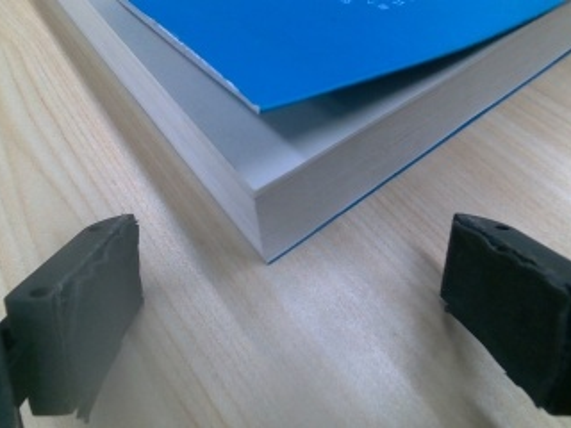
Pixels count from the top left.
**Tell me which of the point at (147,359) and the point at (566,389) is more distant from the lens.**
the point at (147,359)

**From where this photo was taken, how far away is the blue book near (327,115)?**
9.2 centimeters

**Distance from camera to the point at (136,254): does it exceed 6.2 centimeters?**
yes

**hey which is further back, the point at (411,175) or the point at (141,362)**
the point at (411,175)

